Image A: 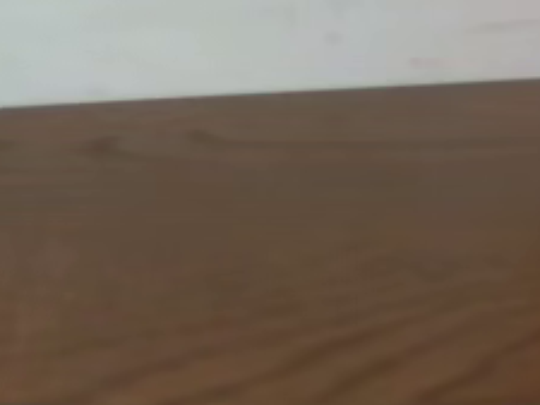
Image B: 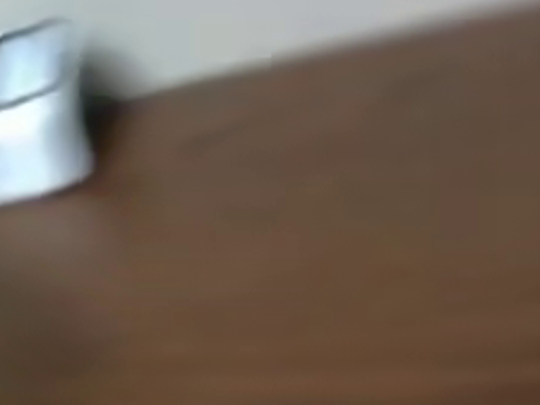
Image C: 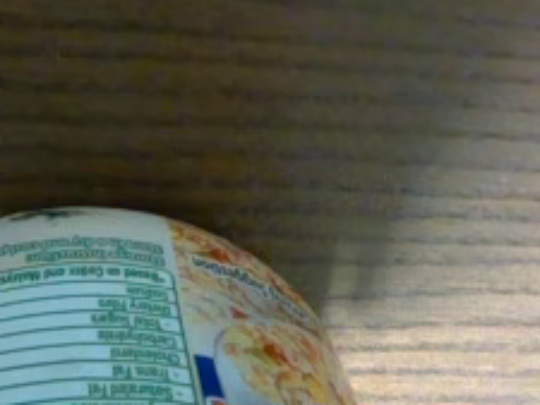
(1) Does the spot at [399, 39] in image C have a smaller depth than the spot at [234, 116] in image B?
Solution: Yes.
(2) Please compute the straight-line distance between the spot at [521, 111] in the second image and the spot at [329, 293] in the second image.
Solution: 0.166 meters.
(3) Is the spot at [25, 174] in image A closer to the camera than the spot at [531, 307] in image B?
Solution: No.
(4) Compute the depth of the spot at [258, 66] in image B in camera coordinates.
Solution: 0.605 meters.
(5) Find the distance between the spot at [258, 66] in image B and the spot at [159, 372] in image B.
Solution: 0.315 meters.
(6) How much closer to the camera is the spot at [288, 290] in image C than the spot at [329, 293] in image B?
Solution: 0.275 meters.
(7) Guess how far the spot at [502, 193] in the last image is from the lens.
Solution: 0.106 meters.
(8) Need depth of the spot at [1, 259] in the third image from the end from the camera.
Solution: 0.406 meters.
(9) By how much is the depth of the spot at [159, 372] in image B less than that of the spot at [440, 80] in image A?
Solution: 0.350 meters.
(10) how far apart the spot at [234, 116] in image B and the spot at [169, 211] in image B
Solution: 0.109 meters.
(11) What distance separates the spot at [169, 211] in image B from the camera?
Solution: 0.461 meters.
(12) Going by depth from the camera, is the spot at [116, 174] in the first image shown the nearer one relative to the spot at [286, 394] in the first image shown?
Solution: No.
